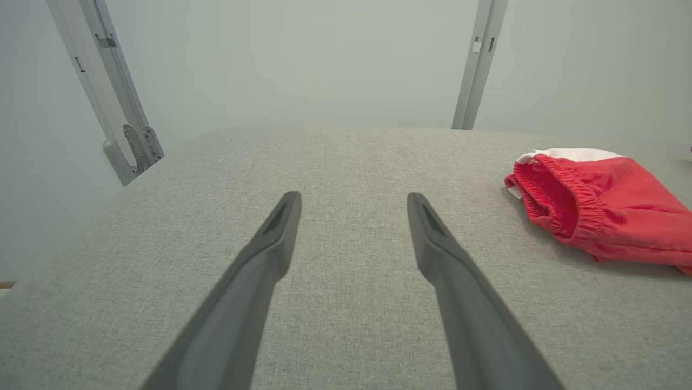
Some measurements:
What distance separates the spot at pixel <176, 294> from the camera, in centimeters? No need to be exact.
21 cm
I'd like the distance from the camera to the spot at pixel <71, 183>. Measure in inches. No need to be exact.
24 in
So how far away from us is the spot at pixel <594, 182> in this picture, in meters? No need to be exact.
0.24 m
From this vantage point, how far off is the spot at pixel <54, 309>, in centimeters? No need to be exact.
20 cm
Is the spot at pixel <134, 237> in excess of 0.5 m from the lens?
no
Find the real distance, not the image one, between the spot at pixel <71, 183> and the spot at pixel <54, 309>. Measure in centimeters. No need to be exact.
60 cm
